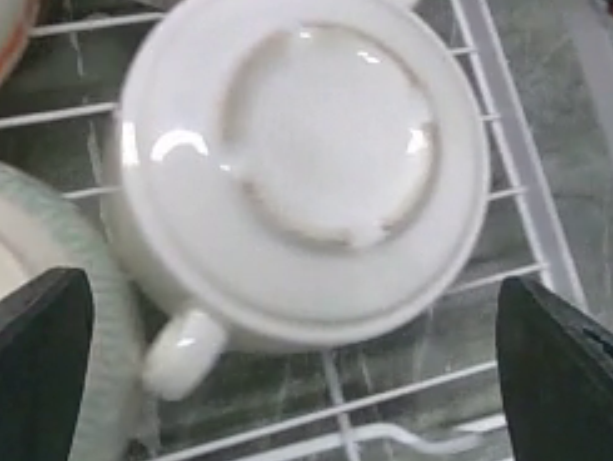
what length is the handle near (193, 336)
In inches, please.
1.0 in
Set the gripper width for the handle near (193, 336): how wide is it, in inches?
0.6 in
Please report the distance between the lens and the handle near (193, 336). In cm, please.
24.4 cm
